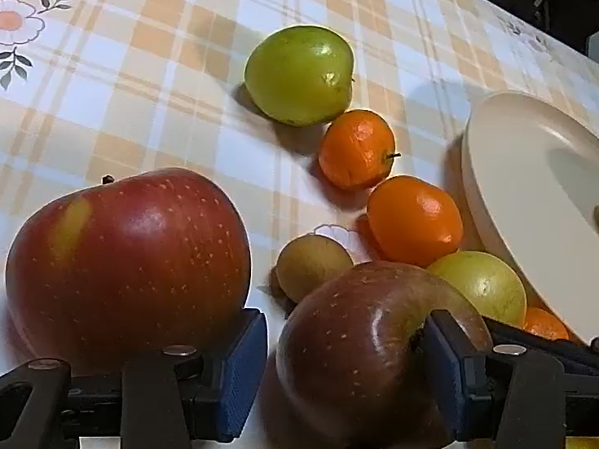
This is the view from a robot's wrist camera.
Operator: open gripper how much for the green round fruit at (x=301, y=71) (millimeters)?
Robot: Around 46 millimeters, I'd say.
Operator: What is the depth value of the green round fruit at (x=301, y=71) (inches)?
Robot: Roughly 9.9 inches.
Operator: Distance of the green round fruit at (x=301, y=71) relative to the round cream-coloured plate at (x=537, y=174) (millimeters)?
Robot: I'd say 184 millimeters.
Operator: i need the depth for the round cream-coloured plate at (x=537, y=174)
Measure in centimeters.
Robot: Roughly 36.5 centimeters.
